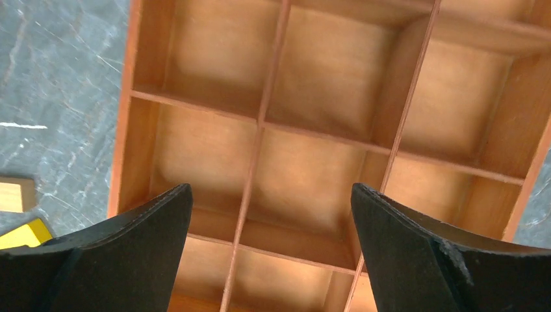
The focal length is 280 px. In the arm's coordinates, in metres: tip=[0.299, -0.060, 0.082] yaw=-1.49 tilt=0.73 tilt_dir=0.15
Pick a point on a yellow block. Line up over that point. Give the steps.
Yellow block: pixel (31, 234)
Where the gripper would land: (277, 164)
Offset right in the image ≈ -0.203 m
Offset up in the image ≈ -0.060 m
Image right, in the arm's axes = (cos(yaw), sin(yaw)) = (cos(-1.49), sin(-1.49)) = (0.081, -0.997)
Image up, in the arm's axes = (-sin(yaw), cos(yaw)) = (0.997, 0.081)
Move = offset right · image right + offset up · image up = -0.203 · (0.081, -0.997) + (-0.060) · (0.997, 0.081) = (-0.076, 0.198) m
Goal = tip + move = (0.299, -0.060) + (-0.076, 0.198) = (0.223, 0.138) m
Length of the move = √((-0.076)² + 0.198²) = 0.212 m
Lined up before moving (within 0.02 m)? 0.212 ≥ 0.02, so no
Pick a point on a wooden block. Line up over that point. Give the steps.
Wooden block: pixel (17, 199)
Where the gripper would land: (277, 164)
Offset right in the image ≈ -0.210 m
Offset up in the image ≈ -0.030 m
Image right, in the arm's axes = (cos(yaw), sin(yaw)) = (cos(-1.49), sin(-1.49)) = (0.081, -0.997)
Image up, in the arm's axes = (-sin(yaw), cos(yaw)) = (0.997, 0.081)
Move = offset right · image right + offset up · image up = -0.210 · (0.081, -0.997) + (-0.030) · (0.997, 0.081) = (-0.047, 0.207) m
Goal = tip + move = (0.299, -0.060) + (-0.047, 0.207) = (0.252, 0.147) m
Length of the move = √((-0.047)² + 0.207²) = 0.212 m
Lined up before moving (within 0.02 m)? 0.212 ≥ 0.02, so no
